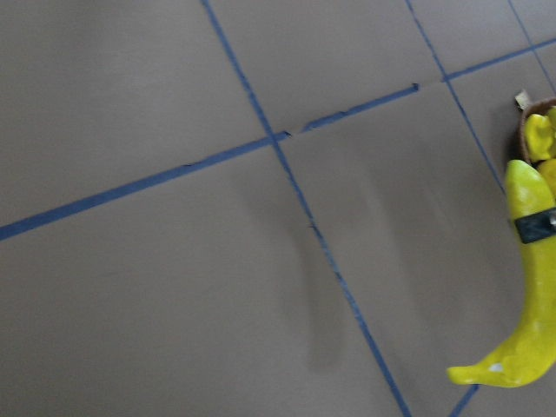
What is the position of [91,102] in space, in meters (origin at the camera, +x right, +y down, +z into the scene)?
(-0.169, -0.097, 0.365)

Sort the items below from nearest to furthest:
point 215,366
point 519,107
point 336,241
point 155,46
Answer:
point 215,366
point 155,46
point 336,241
point 519,107

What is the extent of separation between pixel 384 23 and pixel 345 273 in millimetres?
415

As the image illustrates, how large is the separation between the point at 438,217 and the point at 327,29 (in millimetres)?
307

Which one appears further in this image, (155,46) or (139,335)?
(155,46)

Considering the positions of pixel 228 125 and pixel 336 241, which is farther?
pixel 336 241

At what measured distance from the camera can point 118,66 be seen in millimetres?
388

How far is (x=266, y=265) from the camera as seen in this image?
0.412m

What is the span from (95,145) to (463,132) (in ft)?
1.856

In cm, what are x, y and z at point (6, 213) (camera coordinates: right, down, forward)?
(-20.8, 0.2, 30.8)

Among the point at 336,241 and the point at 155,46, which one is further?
the point at 336,241

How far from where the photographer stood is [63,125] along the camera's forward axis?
0.347 metres

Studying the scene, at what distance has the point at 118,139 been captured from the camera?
36.8 centimetres

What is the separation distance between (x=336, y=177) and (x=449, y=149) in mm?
248

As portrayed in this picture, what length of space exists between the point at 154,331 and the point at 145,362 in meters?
0.025

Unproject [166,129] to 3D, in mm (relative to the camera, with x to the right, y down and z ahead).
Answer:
(-110, -80, 396)

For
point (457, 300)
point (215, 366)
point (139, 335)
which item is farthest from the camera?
point (457, 300)

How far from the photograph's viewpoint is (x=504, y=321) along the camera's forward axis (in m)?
0.588

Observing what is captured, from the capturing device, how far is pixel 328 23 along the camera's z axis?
1.860 feet

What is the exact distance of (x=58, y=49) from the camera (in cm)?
36.3

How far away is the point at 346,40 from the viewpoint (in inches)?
22.69

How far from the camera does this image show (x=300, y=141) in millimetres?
480

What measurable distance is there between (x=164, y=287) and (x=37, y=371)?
0.357 ft
